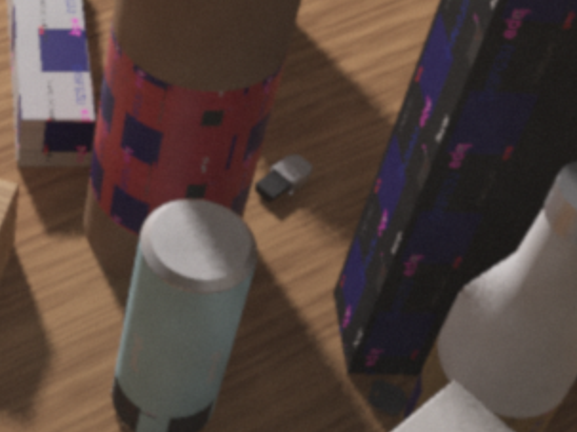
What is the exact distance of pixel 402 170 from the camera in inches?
26.48

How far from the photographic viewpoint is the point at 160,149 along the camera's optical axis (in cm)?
68.6

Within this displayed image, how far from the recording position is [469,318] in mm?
607

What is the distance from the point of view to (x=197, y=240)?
0.622m

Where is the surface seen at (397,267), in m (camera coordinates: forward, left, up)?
(0.688, -0.052, -0.025)

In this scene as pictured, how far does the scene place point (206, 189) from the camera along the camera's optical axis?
71.0 centimetres

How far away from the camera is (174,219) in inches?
24.69

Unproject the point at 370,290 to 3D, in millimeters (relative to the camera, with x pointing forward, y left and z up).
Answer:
(719, -41, -37)

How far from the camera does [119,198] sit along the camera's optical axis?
28.60 inches

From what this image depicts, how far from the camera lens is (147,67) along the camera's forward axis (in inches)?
25.66
